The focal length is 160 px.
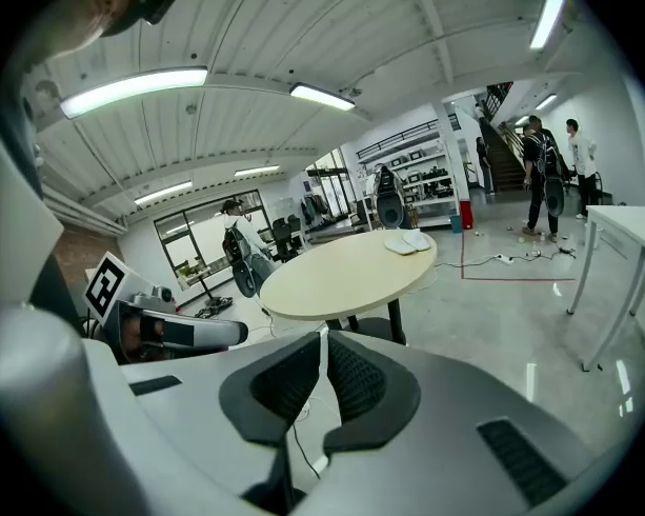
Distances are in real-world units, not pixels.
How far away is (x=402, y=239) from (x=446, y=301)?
0.904 metres

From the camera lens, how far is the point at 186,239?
3841 mm

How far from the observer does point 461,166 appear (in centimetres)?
209.3

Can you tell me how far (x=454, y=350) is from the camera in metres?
0.782

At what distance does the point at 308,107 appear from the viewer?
214.8 cm

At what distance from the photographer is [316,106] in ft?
7.109

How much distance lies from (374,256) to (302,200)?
5.880m

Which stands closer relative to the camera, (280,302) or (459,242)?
(280,302)

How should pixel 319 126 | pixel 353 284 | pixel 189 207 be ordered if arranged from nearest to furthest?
1. pixel 353 284
2. pixel 319 126
3. pixel 189 207

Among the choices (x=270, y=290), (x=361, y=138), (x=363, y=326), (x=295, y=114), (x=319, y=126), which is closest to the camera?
(x=270, y=290)

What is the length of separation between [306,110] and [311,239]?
419.9 cm

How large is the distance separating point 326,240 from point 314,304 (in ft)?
15.014

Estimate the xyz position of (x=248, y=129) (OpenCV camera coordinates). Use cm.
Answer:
(-131.8, -227.4, 219.9)

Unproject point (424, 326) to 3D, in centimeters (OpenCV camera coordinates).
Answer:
(78.8, 54.1, 106.3)

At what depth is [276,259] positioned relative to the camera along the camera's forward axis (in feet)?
10.353

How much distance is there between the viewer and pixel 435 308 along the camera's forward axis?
1.182 m

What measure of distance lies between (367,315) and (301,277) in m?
0.926

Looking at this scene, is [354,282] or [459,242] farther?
[459,242]

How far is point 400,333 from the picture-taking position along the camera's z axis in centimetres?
102.0

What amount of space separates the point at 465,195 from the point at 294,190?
542.4 centimetres

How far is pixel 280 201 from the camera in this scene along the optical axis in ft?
17.669

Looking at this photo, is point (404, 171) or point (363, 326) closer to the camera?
point (363, 326)

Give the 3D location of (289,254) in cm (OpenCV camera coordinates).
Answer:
(-66.2, -7.3, 319.9)
